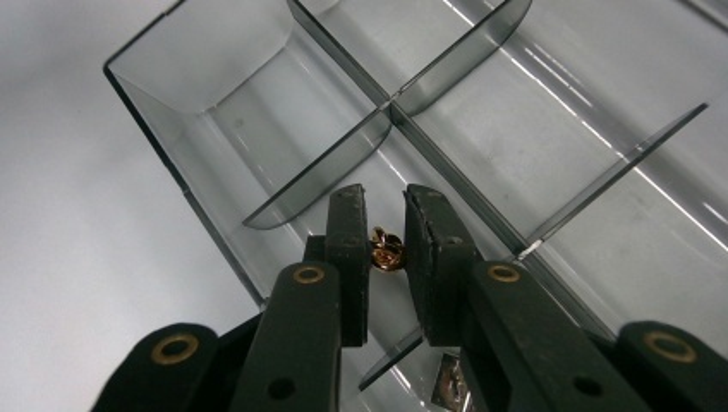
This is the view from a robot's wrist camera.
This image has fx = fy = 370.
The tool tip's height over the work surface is 1.9 cm.
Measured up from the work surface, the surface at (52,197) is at 0.0 cm.
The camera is 13.1 cm above the work surface.
